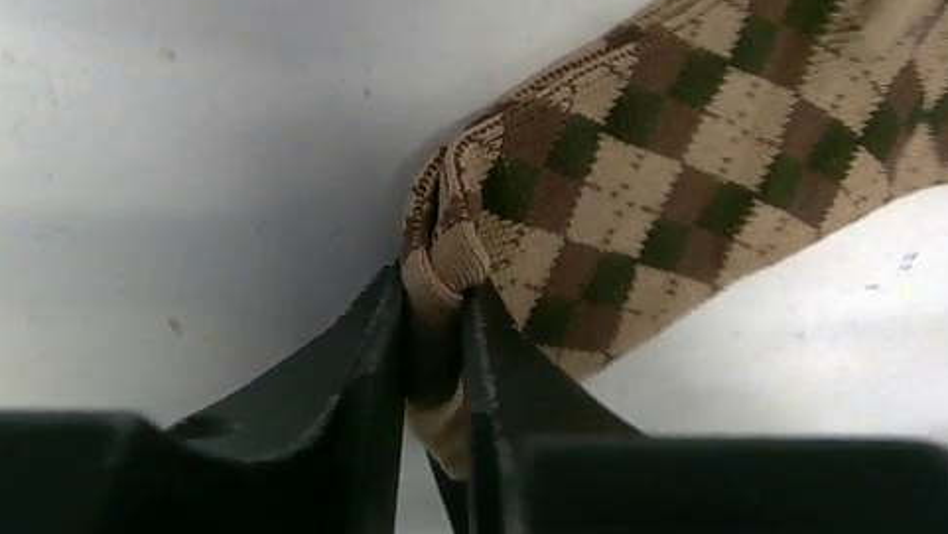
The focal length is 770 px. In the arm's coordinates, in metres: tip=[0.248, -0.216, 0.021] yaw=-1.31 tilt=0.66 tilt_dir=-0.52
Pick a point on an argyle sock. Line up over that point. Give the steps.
Argyle sock: pixel (893, 36)
Where the gripper would land: (437, 285)
Offset right in the image ~ 0.116 m
Offset up in the image ~ 0.038 m
Image right, in the arm's axes = (cos(yaw), sin(yaw)) = (cos(-1.31), sin(-1.31)) = (0.258, -0.966)
Image up, in the arm's axes = (-sin(yaw), cos(yaw)) = (0.966, 0.258)
Move = offset right * image right + offset up * image up = 0.116 * (0.258, -0.966) + 0.038 * (0.966, 0.258) = (0.067, -0.102) m
Goal = tip + move = (0.248, -0.216) + (0.067, -0.102) = (0.315, -0.318) m
Length of the move = sqrt(0.067**2 + (-0.102)**2) = 0.122 m
Lined up before moving (within 0.02 m)? 0.122 >= 0.02, so no
